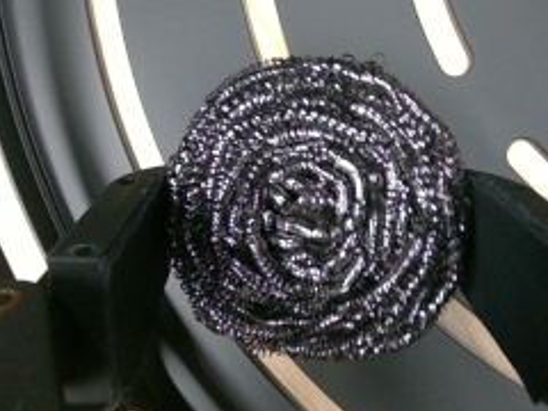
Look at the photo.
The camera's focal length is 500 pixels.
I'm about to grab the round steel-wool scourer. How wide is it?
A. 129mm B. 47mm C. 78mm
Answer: B
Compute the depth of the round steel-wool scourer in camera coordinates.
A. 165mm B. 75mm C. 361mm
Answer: B
